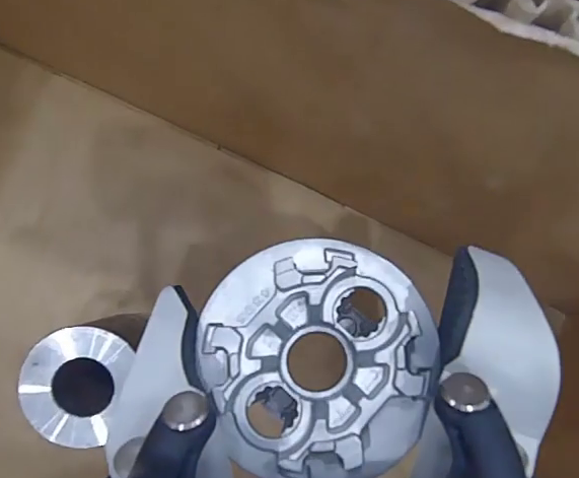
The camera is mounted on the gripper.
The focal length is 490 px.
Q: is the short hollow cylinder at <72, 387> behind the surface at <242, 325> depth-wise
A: yes
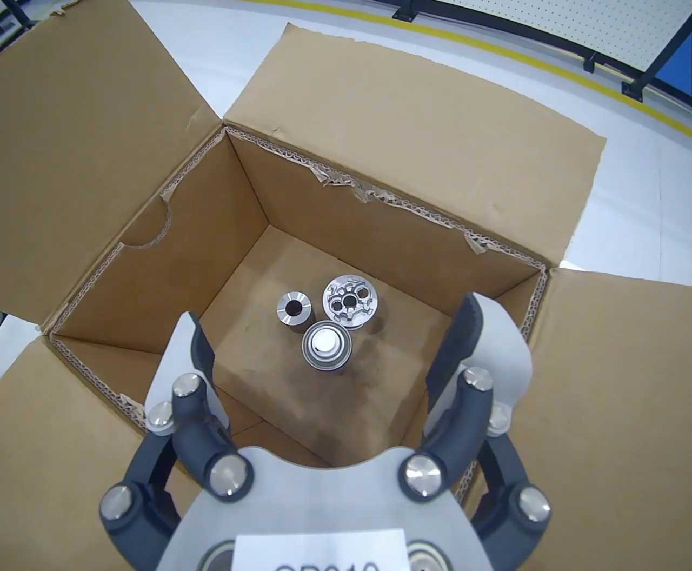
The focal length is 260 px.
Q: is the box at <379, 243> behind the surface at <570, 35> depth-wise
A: no
